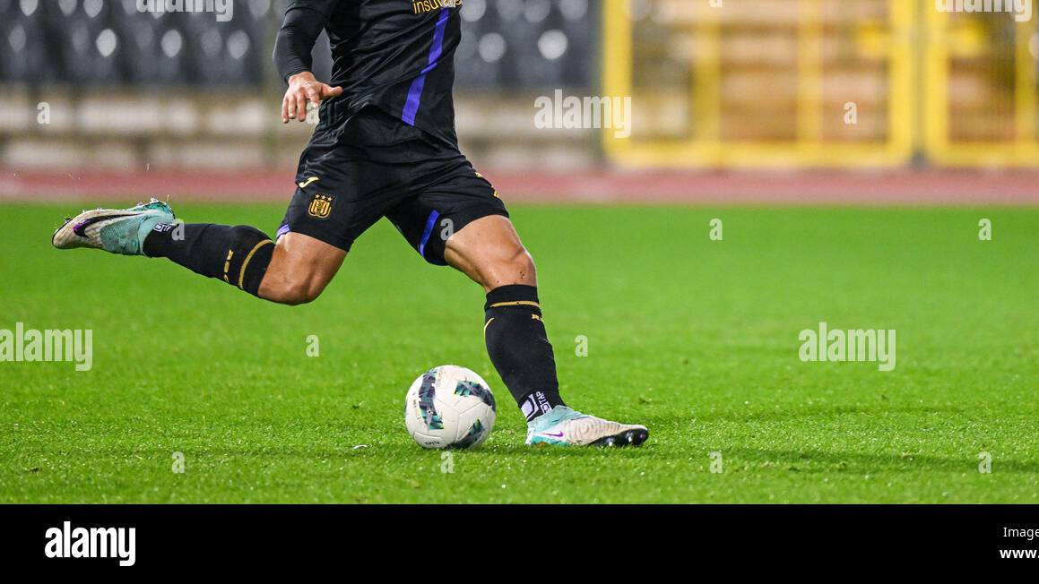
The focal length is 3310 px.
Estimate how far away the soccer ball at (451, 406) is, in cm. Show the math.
Endpoints: (404, 406), (496, 407)
Physical size ≈ 25.3 cm
Size in the image = √((496 - 404)² + (407 - 406)²) = 92 px
Distance from the camera = focal length × physical size / size in the image = 3310 × 25.3 / 92 = 910.2 cm
